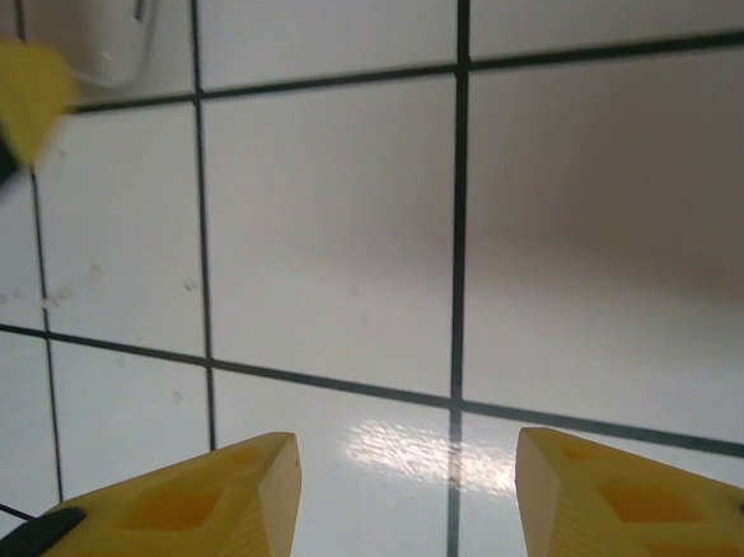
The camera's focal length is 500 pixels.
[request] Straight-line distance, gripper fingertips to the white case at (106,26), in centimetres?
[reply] Around 20.3 centimetres to the white case at (106,26).
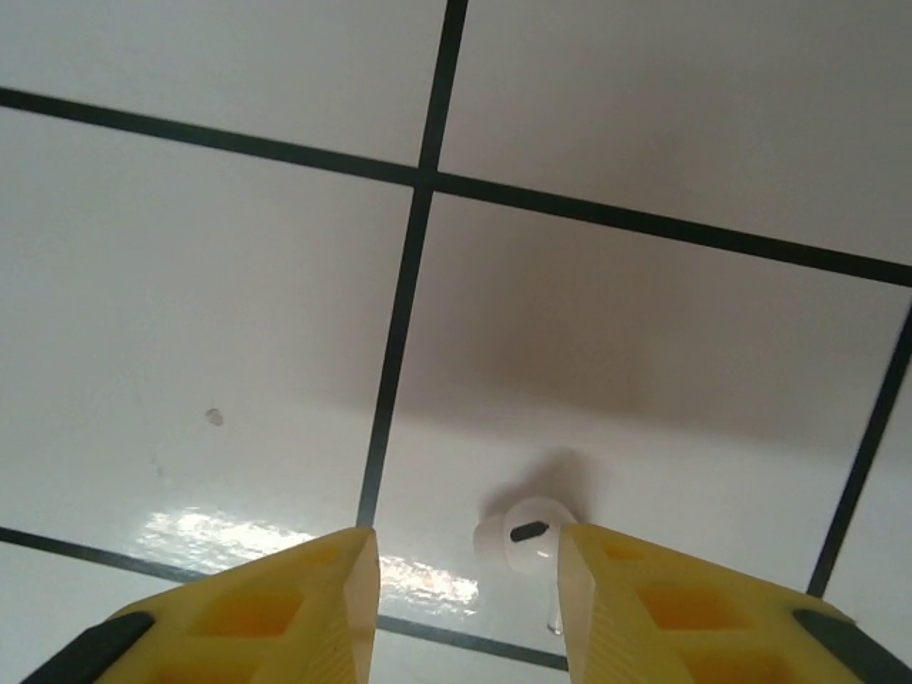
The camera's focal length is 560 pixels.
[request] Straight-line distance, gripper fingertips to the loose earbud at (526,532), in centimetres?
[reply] Around 2.2 centimetres to the loose earbud at (526,532).
